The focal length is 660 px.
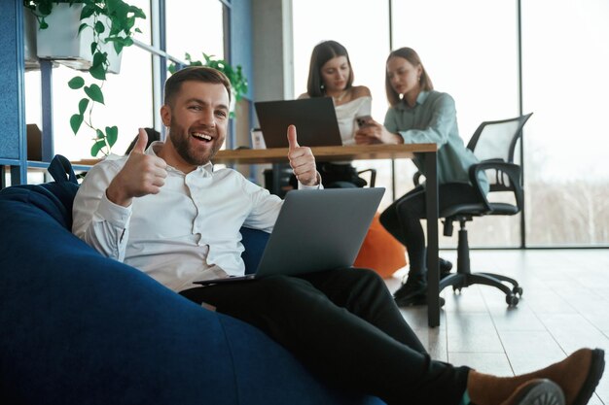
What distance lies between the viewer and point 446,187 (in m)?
3.54

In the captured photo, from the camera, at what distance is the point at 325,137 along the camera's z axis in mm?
3078

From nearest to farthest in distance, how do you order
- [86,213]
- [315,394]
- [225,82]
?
[315,394]
[86,213]
[225,82]

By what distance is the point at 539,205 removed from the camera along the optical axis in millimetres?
6277

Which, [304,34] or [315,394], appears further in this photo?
[304,34]

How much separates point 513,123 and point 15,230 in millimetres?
3100

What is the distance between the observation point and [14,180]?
2980 mm

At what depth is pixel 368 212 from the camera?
1.66 meters

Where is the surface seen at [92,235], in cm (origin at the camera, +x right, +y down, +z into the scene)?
(-50, 8, 156)

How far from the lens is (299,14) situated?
6898 mm

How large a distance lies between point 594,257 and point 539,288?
6.19 feet

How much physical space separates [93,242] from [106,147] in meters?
2.35

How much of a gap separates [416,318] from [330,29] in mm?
4306

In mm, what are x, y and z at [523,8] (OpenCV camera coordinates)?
(2104, -1866, 6344)

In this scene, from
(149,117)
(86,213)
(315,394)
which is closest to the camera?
(315,394)

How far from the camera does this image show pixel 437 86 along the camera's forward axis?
6.40m

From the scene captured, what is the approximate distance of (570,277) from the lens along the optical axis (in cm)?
447

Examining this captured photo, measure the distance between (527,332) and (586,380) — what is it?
1675 millimetres

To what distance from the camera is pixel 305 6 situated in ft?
22.5

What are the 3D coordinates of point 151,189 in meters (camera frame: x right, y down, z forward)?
(-0.34, -0.03, 1.45)

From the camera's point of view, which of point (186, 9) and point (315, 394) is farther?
point (186, 9)

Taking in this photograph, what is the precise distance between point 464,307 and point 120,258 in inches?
88.9

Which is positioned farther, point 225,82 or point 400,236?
point 400,236
